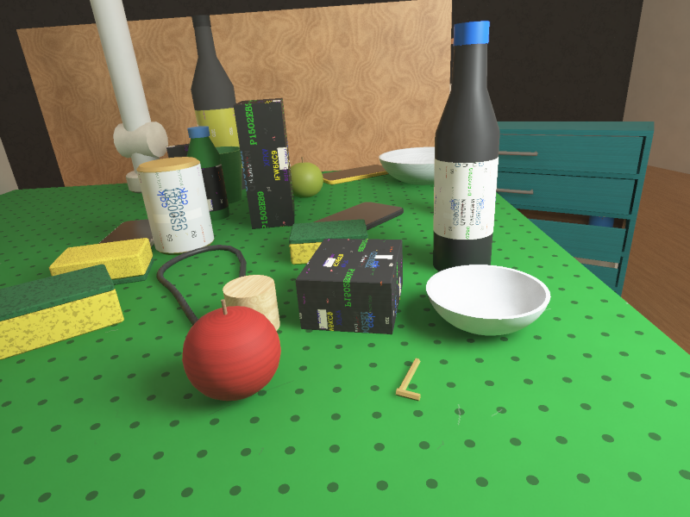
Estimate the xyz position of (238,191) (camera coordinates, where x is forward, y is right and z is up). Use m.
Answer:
(0.780, -0.186, 0.117)

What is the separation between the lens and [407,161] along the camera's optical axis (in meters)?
0.895

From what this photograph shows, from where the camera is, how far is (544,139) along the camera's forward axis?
4.832 ft

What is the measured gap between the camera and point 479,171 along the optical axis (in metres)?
0.412

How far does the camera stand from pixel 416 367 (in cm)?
31.8

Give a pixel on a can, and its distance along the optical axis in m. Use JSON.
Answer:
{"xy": [176, 204], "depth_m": 0.533}

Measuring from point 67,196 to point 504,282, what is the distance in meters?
0.876

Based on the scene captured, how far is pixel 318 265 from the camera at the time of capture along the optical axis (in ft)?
1.257

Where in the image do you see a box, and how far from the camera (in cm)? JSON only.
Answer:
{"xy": [352, 286], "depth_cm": 35.3}

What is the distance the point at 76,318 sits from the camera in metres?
0.386

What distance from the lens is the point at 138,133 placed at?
853mm

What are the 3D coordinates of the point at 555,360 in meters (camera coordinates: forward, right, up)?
(0.319, 0.150, -0.073)

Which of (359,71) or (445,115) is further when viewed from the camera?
(359,71)

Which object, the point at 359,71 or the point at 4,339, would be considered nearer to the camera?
the point at 4,339

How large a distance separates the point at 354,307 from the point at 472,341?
0.095 meters

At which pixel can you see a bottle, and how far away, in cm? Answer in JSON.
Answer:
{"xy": [210, 171], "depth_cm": 65.9}

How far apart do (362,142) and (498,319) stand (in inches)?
35.47

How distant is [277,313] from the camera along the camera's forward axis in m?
0.380

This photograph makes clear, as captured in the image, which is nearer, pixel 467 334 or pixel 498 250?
pixel 467 334

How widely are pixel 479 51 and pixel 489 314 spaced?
0.227 metres
